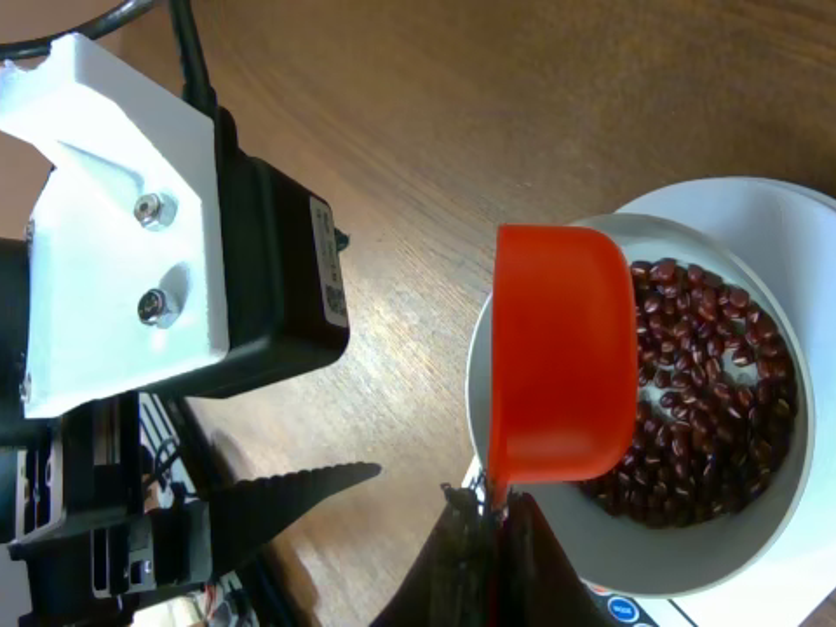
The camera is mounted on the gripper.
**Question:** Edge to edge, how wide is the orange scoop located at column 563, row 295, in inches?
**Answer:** 1.0 in

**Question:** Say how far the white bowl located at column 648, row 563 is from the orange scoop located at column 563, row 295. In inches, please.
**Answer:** 4.9 in

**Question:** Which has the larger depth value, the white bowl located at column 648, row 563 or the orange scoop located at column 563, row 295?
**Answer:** The white bowl

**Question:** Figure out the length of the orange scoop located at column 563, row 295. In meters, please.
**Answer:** 0.047 m

